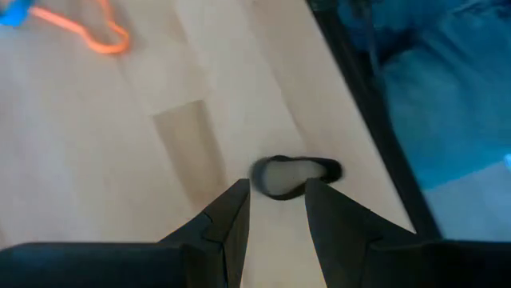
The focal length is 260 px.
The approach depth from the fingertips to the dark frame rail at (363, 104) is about 9.1 centimetres.
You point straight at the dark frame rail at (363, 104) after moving 6.7 centimetres to the right and 2.0 centimetres up.
